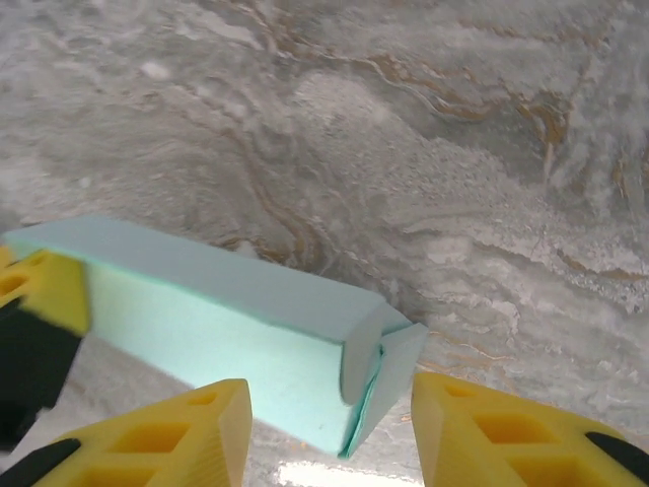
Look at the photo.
[INFO] estimated depth of pixel (112, 365): 31.0 centimetres
[INFO] shallower of pixel (299, 124) and pixel (600, 393): pixel (600, 393)
[INFO] distance camera to pixel (465, 121): 22.6 centimetres
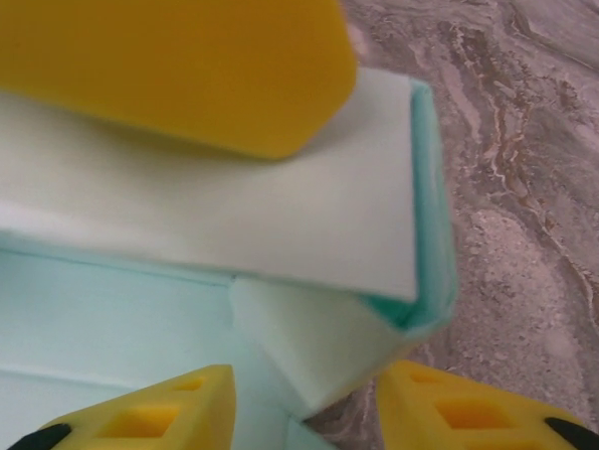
[INFO] estimated depth of pixel (268, 449): 12.0 centimetres
[INFO] shallower of pixel (570, 352) and pixel (187, 387): pixel (187, 387)
[INFO] distance camera to pixel (555, 315): 15.9 centimetres
